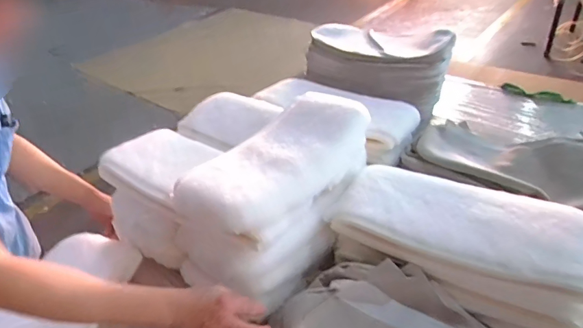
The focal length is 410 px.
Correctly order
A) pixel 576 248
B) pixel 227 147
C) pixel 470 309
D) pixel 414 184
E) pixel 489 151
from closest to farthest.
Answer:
pixel 576 248
pixel 470 309
pixel 414 184
pixel 227 147
pixel 489 151

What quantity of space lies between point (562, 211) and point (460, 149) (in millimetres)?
375

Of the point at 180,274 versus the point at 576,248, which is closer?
the point at 576,248

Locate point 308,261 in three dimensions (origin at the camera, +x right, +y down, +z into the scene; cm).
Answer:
(3.6, 20.4, 86.3)

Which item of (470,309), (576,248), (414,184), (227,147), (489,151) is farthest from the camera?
(489,151)

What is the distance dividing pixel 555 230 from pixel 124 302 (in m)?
0.73

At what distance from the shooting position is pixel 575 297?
65.8cm

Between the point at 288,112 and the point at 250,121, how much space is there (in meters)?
0.10

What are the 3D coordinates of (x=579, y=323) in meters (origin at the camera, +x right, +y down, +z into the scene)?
(0.467, 0.259, 0.671)

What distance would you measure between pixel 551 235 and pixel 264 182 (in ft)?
1.67

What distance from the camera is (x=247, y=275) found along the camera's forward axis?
774 millimetres

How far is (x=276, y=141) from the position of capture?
89.8cm

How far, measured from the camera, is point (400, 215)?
0.81 m

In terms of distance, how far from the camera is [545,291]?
68.2cm

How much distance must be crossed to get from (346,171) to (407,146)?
26.7 cm

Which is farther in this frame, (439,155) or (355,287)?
(439,155)

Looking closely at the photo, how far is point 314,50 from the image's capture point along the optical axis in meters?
1.41

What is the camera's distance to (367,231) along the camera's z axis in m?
0.82

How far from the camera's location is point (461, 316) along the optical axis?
757 mm

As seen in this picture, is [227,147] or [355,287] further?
[227,147]

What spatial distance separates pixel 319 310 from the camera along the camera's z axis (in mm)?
764

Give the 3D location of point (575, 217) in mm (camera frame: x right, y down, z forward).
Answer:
(502, 94, 732)

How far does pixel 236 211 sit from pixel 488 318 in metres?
0.50
